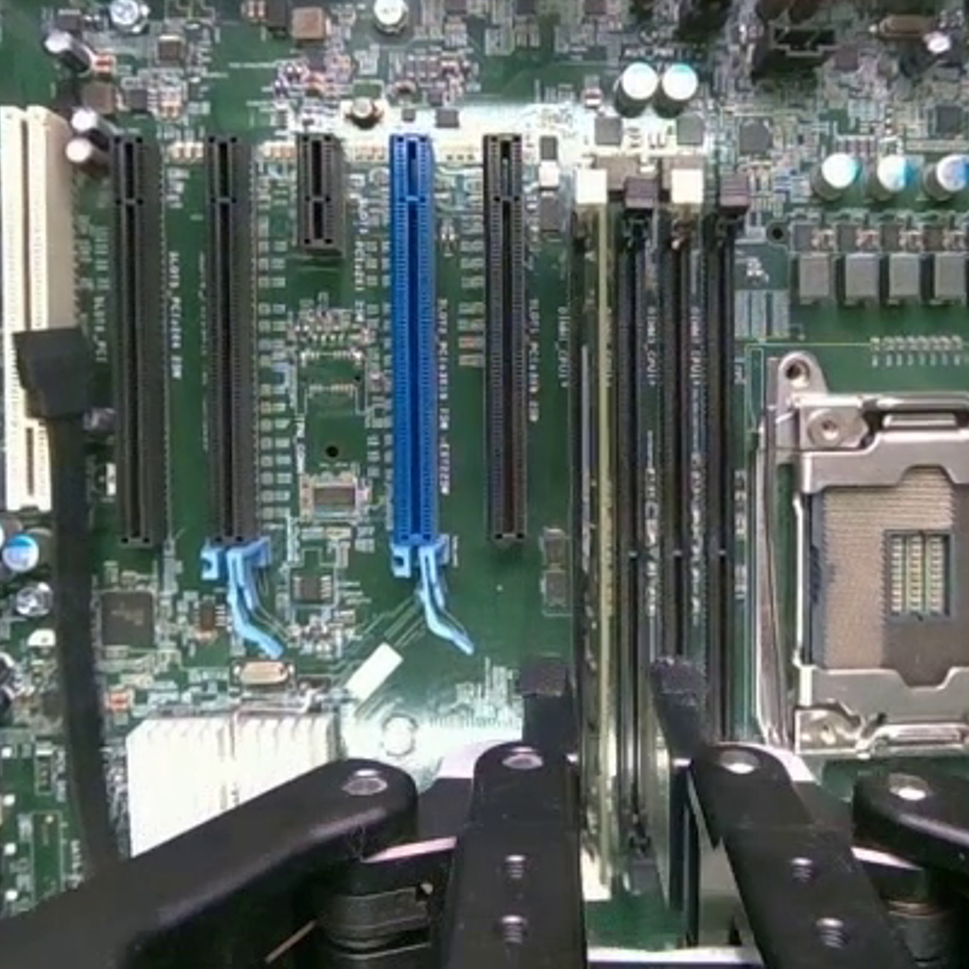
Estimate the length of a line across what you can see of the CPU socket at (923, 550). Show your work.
True span ≈ 8.3 cm
Edge pixels: (923, 395), (923, 752)
Span in the image = 752 - 395 = 357 px
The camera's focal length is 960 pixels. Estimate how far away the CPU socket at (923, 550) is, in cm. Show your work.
Distance = focal length * true span / span in the image = 960 * 8.3 / 357 = 22.3 cm
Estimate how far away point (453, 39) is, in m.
0.216
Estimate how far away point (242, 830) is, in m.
0.090
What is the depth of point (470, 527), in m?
0.218
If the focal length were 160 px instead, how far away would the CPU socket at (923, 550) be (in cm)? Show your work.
Distance = focal length * true span / span in the image = 160 * 8.3 / 357 = 3.7 cm
